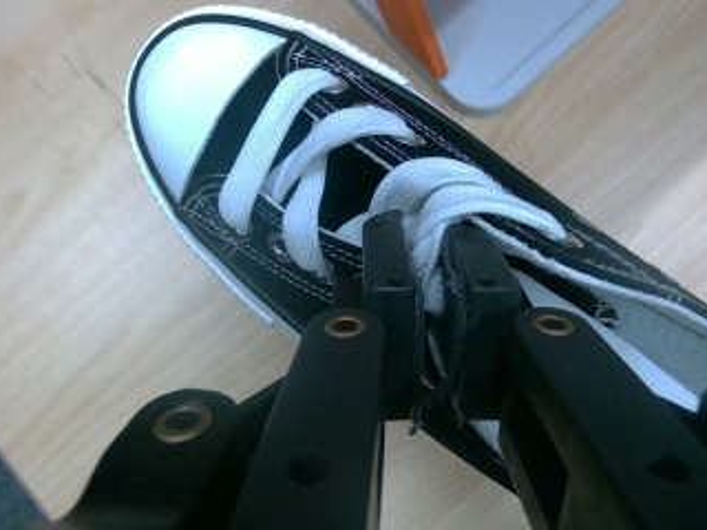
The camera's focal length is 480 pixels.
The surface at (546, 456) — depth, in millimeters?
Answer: 71 mm.
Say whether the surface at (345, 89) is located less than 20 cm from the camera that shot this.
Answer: Yes.
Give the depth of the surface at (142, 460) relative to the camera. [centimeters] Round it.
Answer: Somewhere near 6 cm.
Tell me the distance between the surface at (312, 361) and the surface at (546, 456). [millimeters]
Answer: Around 38 mm, point to point.
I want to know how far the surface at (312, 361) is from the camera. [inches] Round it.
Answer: It's 3 in away.
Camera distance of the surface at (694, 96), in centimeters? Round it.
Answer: I'd estimate 23 cm.
